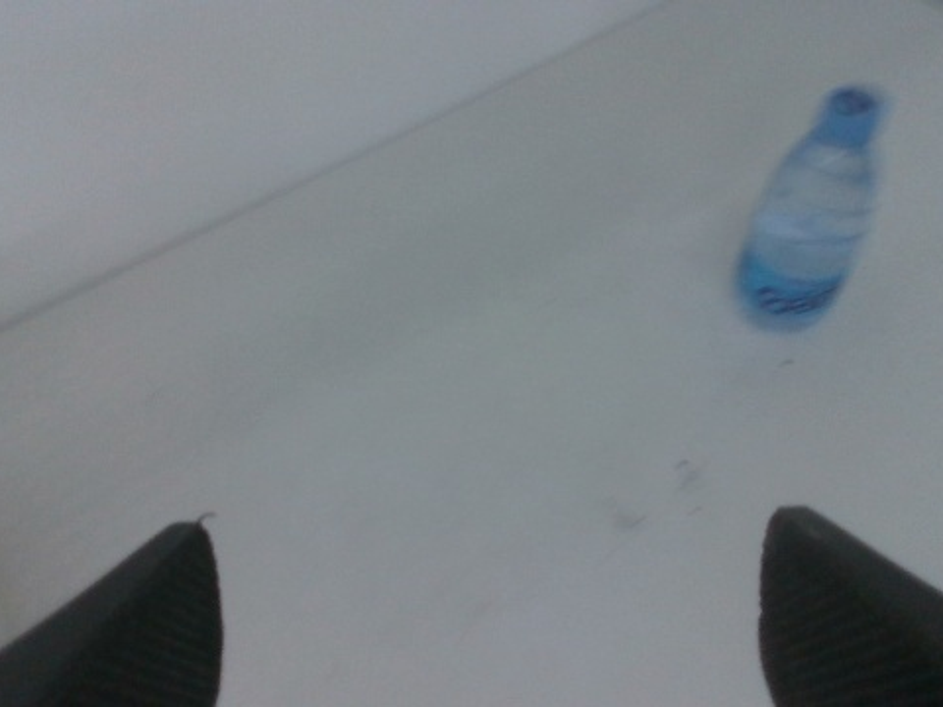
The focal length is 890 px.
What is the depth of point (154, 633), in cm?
9.5
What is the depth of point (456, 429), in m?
0.557
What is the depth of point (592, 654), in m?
0.474
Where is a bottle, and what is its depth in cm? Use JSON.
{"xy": [810, 217], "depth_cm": 49.5}
